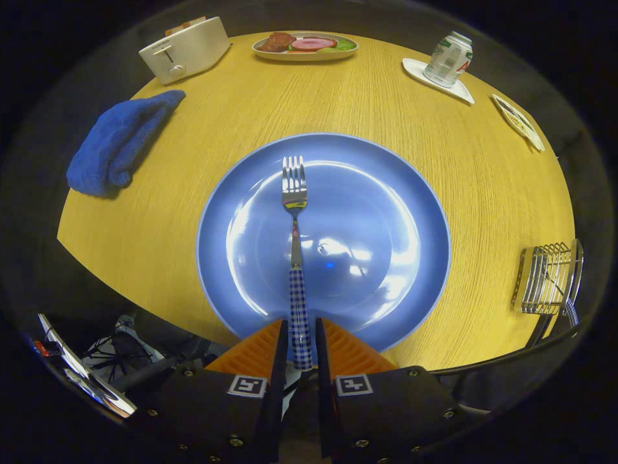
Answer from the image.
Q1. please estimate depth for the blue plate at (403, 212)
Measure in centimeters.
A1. About 18.0 centimetres from the camera.

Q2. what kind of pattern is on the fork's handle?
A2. blue and white checks

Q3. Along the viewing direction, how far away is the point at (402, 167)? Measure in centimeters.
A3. Roughly 17.0 centimetres from the viewpoint.

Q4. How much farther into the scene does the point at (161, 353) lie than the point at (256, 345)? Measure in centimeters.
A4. 36.6 centimetres farther.

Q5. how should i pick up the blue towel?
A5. pinch a fold of the cloth and lift it straight up.

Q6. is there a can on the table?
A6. yes, there is

